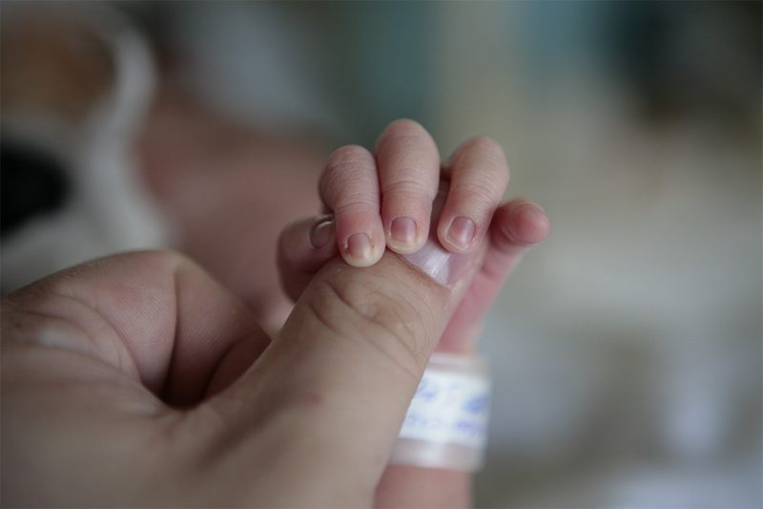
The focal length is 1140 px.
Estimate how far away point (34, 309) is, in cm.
14.3
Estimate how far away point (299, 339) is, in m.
0.140
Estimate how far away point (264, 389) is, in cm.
13.6
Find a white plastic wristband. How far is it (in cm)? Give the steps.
Position in the image: (447, 416)
Edges: (428, 467), (468, 357)
Span in the image = √((468 − 428)² + (467 − 357)²) = 117 px
Actual span ≈ 1.9 cm
Distance from the camera = focal length × actual span ÷ span in the image = 1140 × 1.9 ÷ 117 = 18.5 cm
